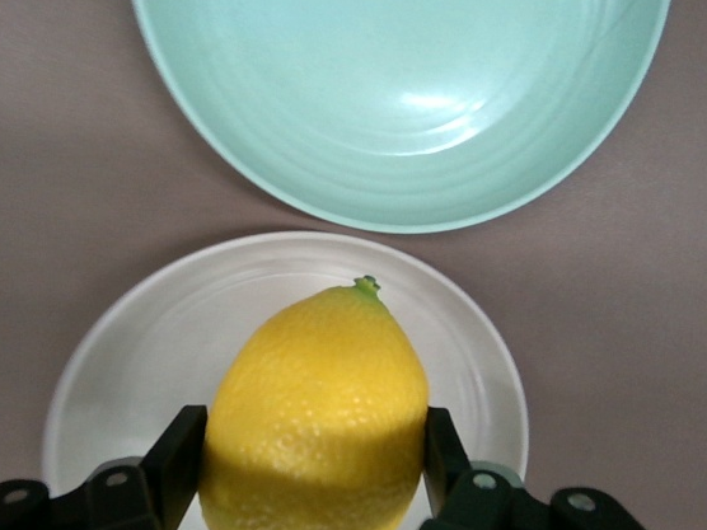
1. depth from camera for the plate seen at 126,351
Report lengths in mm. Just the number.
195
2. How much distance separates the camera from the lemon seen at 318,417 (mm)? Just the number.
128
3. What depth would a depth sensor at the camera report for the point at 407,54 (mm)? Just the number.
196
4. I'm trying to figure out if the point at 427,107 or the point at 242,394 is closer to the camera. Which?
point at 242,394
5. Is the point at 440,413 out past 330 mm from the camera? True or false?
false
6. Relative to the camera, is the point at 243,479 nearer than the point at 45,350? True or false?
true
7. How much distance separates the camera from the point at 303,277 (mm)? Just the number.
204
